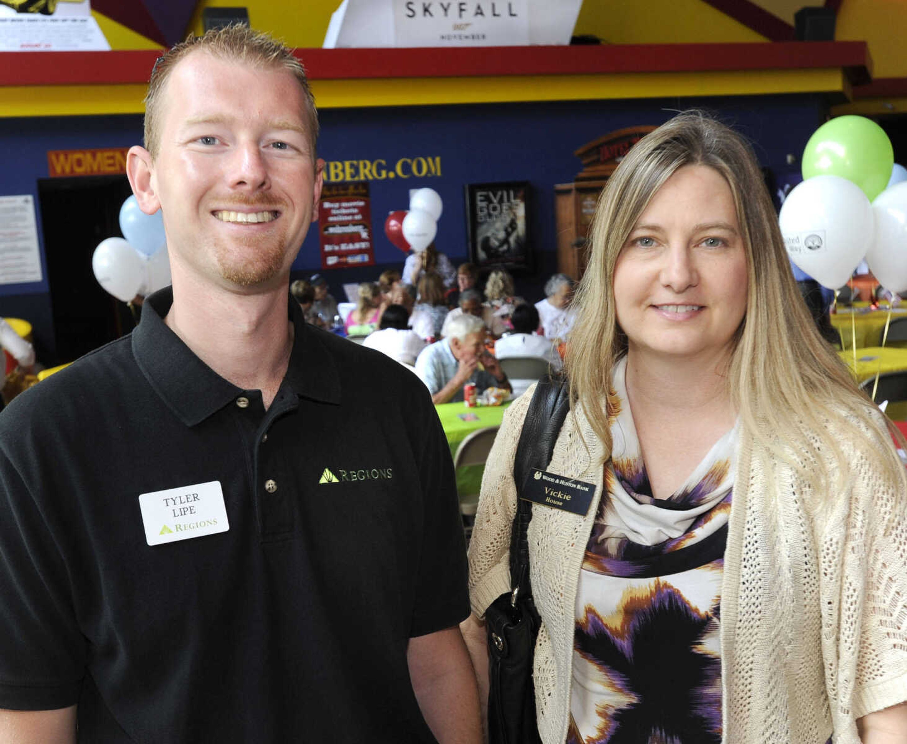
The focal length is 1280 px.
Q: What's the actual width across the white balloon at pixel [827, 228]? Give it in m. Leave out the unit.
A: 0.25
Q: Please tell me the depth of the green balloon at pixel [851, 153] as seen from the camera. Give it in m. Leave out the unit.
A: 3.99
